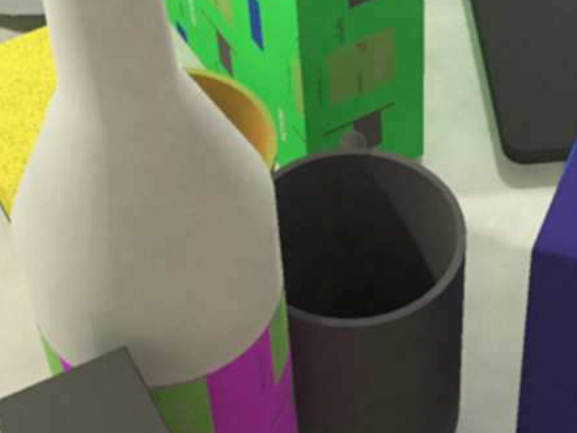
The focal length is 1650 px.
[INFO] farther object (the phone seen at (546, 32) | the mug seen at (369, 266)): The phone.
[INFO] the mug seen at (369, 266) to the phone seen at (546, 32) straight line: 18.5 cm.
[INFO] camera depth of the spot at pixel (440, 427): 61.5 cm.
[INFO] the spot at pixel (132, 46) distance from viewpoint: 40.8 cm.
